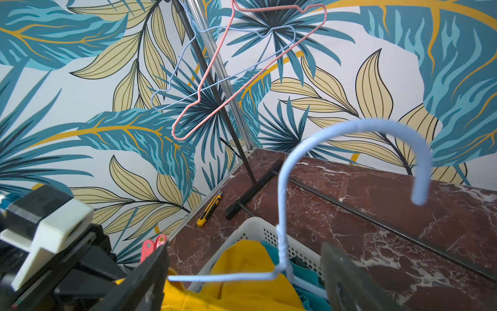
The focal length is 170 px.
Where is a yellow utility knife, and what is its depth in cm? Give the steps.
Position in the image: (207, 212)
Opposite edges: (198, 225), (221, 193)
Size in the image = sqrt((221 - 198)^2 + (225 - 193)^2) = 39 px
Physical size ≈ 14.8 cm
Depth = focal length * physical size / size in the image = 170 * 14.8 / 39 = 64.5 cm
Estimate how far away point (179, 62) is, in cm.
67.4
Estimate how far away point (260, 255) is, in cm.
39.2
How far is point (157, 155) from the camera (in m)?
0.670
